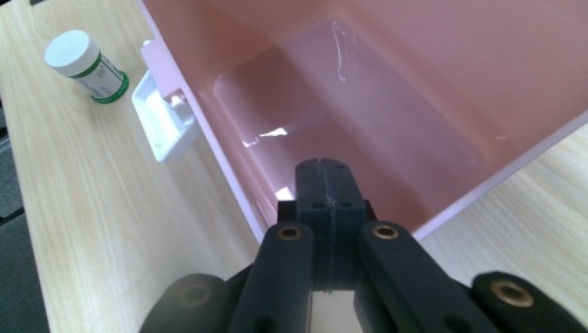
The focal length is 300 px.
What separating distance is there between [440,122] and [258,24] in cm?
16.9

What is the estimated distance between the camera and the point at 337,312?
0.634 feet

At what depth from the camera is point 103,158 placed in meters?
0.267

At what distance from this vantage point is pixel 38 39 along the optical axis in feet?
1.150

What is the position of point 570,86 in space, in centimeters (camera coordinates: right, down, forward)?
(14.8, -4.2, 16.0)

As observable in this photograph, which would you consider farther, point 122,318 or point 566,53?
point 122,318

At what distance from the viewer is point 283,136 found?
9.59 inches

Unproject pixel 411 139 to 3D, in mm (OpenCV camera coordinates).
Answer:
(88, -20, 226)

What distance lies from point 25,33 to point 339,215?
46.5 centimetres

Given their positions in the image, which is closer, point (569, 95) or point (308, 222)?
point (308, 222)

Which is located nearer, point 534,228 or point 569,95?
point 569,95

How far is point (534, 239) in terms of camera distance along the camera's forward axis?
192mm

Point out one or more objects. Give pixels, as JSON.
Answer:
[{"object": "green band", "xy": [89, 68]}]

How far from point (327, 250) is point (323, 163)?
0.141ft

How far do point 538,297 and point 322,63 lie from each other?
0.794ft

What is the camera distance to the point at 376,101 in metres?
0.243

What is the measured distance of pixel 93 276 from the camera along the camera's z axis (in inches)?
8.85

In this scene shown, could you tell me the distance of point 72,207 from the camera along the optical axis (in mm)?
252
